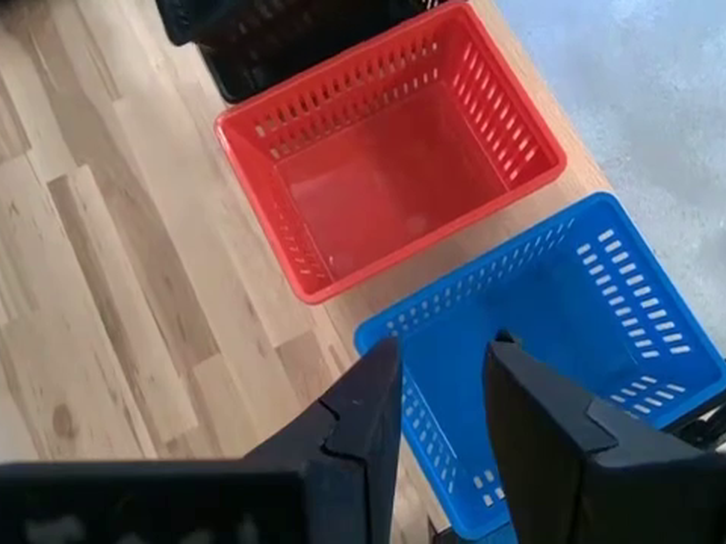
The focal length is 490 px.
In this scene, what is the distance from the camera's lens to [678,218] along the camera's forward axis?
1.286 metres

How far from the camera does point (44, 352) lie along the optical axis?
47.0 cm

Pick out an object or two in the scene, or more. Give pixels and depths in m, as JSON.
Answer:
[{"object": "blue basket", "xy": [569, 333], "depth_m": 0.285}]

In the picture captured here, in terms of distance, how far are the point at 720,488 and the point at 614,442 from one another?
23 millimetres

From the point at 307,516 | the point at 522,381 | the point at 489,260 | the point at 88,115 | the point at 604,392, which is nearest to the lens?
the point at 307,516

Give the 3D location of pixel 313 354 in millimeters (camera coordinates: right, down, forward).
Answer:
(-43, 75, 449)

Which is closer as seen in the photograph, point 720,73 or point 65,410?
point 65,410

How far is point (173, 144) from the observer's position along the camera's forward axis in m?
0.498

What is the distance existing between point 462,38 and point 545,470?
0.884 feet

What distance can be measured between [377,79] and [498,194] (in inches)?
3.97

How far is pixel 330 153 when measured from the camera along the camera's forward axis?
311 mm

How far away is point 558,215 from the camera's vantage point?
0.814 feet

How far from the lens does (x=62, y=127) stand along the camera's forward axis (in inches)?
20.10

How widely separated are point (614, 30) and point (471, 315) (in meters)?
1.510

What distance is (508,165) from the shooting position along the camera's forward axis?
0.960 feet

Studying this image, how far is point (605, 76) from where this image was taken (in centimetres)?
137.9

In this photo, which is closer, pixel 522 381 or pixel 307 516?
pixel 307 516

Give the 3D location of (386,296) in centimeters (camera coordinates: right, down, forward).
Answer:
(1.5, 1.5, 30.1)
